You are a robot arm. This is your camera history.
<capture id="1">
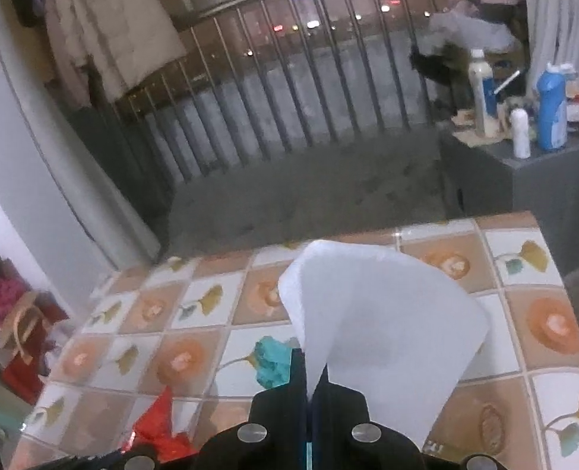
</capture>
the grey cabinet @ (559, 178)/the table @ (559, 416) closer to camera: the table
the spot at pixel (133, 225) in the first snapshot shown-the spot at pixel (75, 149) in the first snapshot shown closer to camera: the spot at pixel (75, 149) in the first snapshot shown
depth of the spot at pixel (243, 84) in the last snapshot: 2.04 meters
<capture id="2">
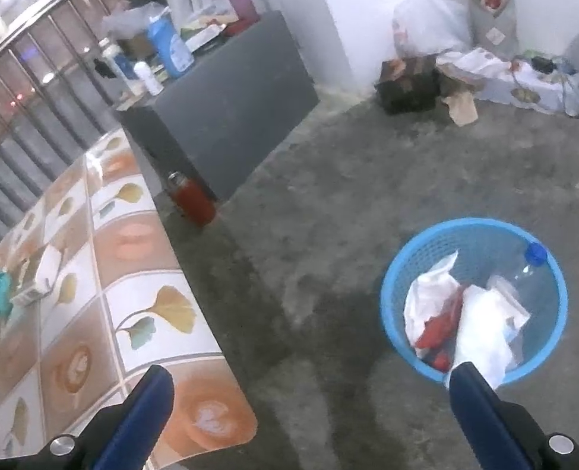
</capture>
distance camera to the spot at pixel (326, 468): 0.52 meters
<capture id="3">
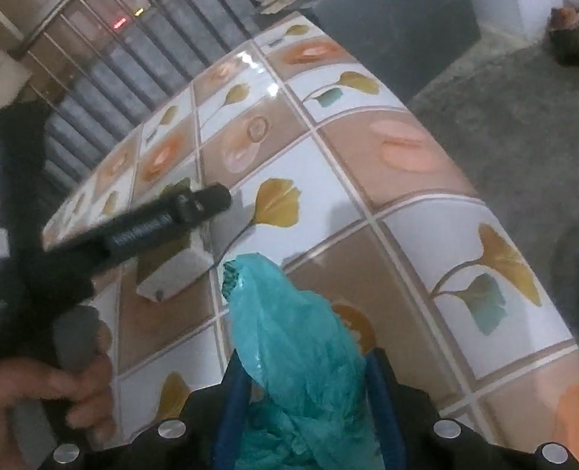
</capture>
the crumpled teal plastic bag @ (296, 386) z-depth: 0.10 meters
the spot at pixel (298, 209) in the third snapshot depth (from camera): 0.20 meters
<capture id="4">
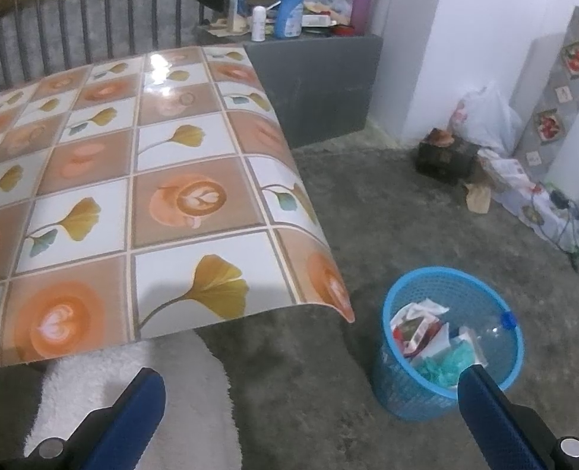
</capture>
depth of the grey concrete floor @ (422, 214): 1.03 meters
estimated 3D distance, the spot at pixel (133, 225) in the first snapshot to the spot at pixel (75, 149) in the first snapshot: 0.43 meters
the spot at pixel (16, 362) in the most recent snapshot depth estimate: 0.16 meters
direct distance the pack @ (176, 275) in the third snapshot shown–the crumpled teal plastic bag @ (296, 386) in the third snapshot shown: 0.14 meters
